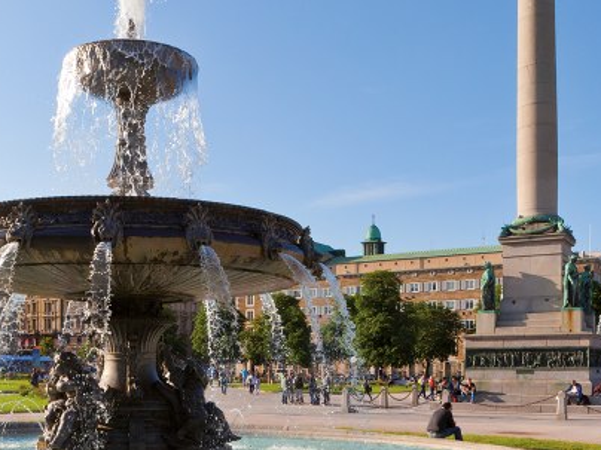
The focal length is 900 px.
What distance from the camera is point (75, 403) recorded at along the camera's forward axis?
40.2 feet

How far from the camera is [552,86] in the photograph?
3805 centimetres

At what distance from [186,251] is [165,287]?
217 centimetres

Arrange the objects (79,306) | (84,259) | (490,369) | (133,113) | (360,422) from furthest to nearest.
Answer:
(490,369)
(360,422)
(79,306)
(133,113)
(84,259)

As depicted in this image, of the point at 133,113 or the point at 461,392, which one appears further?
the point at 461,392

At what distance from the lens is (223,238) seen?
1136cm

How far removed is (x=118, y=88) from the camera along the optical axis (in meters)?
13.5

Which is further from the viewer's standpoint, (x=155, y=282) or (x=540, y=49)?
(x=540, y=49)

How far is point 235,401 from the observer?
46.5 metres

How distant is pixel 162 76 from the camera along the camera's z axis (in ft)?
44.4

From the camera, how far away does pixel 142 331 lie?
13551mm

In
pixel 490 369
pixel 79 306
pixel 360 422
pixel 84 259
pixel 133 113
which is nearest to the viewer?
pixel 84 259

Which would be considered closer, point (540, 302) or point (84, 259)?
point (84, 259)

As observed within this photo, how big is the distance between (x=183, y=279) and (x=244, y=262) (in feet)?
3.62

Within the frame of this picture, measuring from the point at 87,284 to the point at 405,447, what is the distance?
796 cm

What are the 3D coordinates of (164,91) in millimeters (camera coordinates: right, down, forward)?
(-2108, -2066, 13903)

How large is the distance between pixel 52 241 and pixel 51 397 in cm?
295

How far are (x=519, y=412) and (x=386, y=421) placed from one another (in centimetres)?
665

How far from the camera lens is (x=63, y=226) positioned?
11.0m

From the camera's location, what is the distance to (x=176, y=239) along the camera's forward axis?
11002 mm

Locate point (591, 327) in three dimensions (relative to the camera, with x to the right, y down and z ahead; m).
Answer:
(11.50, 4.08, 35.97)

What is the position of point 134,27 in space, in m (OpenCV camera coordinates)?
(-2.82, -3.35, 15.28)

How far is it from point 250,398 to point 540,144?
74.6 feet
